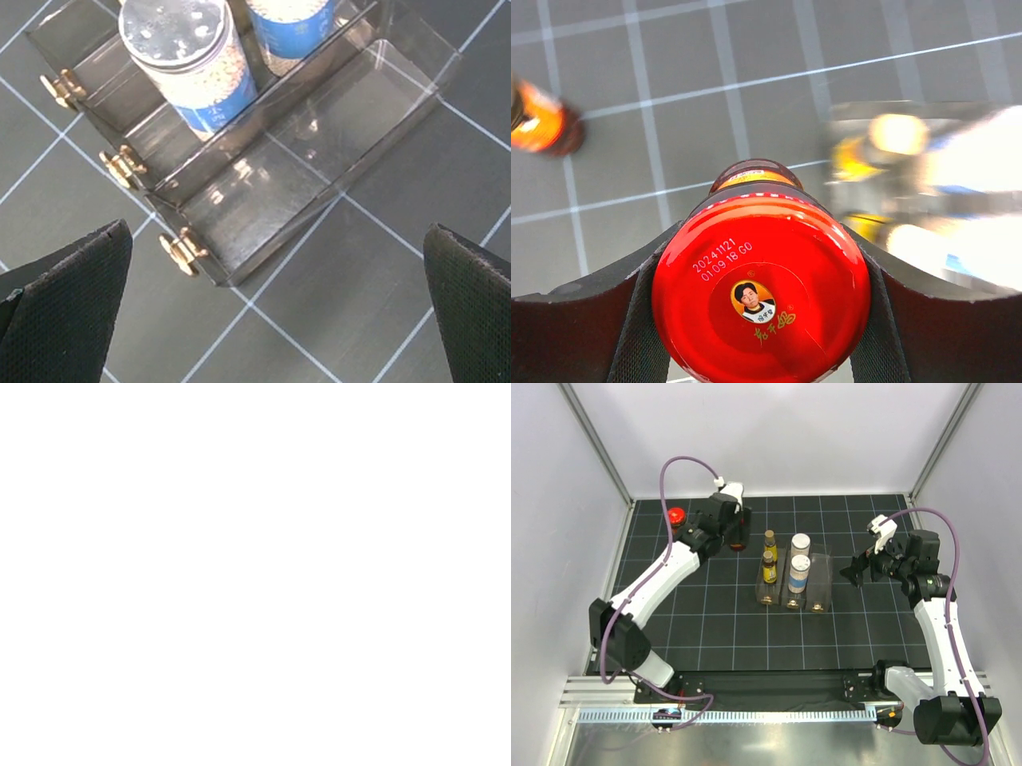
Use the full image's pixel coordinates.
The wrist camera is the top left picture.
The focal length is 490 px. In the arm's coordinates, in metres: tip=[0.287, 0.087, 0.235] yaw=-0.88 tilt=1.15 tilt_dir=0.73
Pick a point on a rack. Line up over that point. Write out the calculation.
Rack: pixel (388, 86)
Spot straight below the gripper: (303, 282)
Error right in the image ≈ 0.069 m
Error up in the image ≈ 0.154 m
Image right, in the arm's axes = (cos(yaw), sin(yaw)) = (cos(-0.88), sin(-0.88)) = (0.637, -0.771)
Image up, in the arm's axes = (-sin(yaw), cos(yaw)) = (0.771, 0.637)
Move = error right * image right + error up * image up = 0.069 * (0.637, -0.771) + 0.154 * (0.771, 0.637) = (0.163, 0.045) m
New position = tip + move = (0.287, 0.087) + (0.163, 0.045) = (0.450, 0.132) m
Distance to move = sqrt(0.163^2 + 0.045^2) = 0.169 m
Already lined up (within 0.02 m)? 0.169 >= 0.02, so no
